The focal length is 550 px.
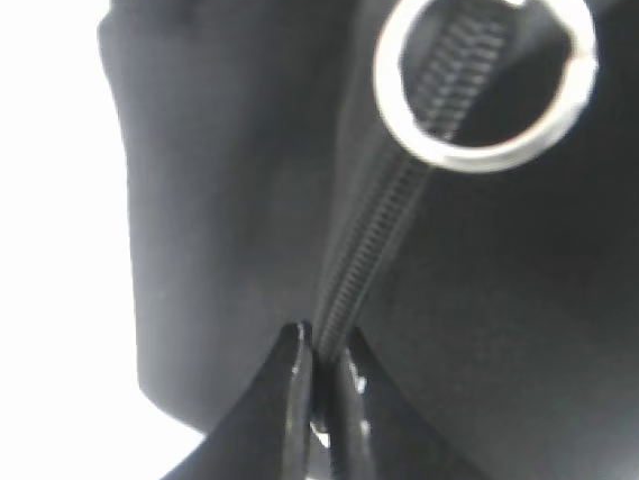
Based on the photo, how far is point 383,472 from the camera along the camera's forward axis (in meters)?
0.07

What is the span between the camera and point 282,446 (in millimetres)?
75

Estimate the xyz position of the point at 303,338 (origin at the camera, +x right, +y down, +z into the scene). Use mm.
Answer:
(-3, 19, 109)

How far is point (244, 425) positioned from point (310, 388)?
18 mm

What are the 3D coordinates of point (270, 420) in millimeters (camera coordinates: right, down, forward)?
(-7, 26, 81)

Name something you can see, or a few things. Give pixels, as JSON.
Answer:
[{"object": "black zip track", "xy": [372, 255]}]

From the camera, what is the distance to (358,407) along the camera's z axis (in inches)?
3.36

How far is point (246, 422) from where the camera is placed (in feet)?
0.27

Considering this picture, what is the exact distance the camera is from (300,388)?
92mm

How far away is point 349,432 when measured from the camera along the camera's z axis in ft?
0.27

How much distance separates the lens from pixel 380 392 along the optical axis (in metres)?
0.09

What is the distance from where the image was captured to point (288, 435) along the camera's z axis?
0.257 ft
